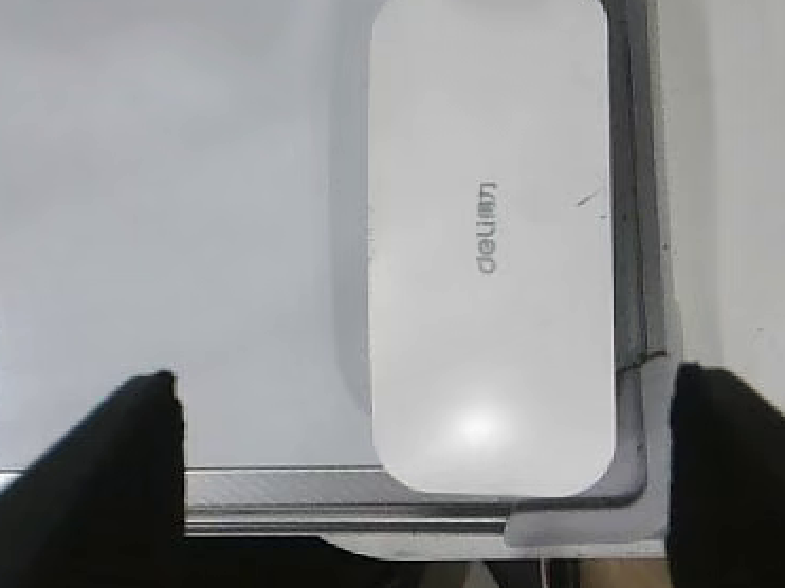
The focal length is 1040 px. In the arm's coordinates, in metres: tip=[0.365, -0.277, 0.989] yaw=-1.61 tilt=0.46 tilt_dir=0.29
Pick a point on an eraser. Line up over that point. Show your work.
Eraser: pixel (489, 295)
Going straight down, the gripper lands at: (497, 324)
Error right in the image ≈ -0.001 m
Error up in the image ≈ 0.008 m
Image right, in the arm's axes = (cos(yaw), sin(yaw)) = (cos(-1.61), sin(-1.61)) = (-0.039, -0.999)
Image up, in the arm's axes = (-sin(yaw), cos(yaw)) = (0.999, -0.039)
Move = error right × image right + error up × image up = -0.001 × (-0.039, -0.999) + 0.008 × (0.999, -0.039) = (0.008, 0.001) m
Goal = tip + move = (0.365, -0.277) + (0.008, 0.001) = (0.373, -0.276) m
Length of the move = √(0.008² + 0.001²) = 0.008 m
Lined up already (within 0.02 m)? 0.008 < 0.02, so yes
